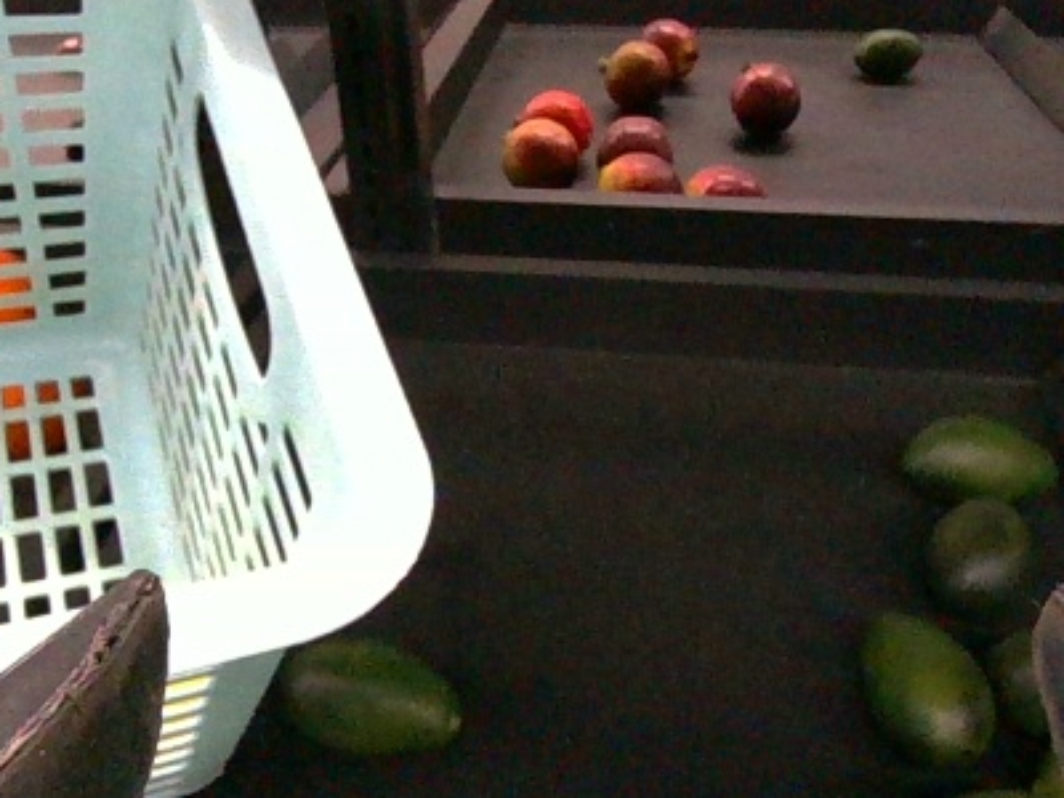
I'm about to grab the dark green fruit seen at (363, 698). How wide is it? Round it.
0.06 m.
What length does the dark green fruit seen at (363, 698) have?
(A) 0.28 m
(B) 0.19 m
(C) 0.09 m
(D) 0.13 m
(C)
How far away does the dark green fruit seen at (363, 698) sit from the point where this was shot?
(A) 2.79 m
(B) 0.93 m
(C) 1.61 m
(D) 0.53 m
(D)
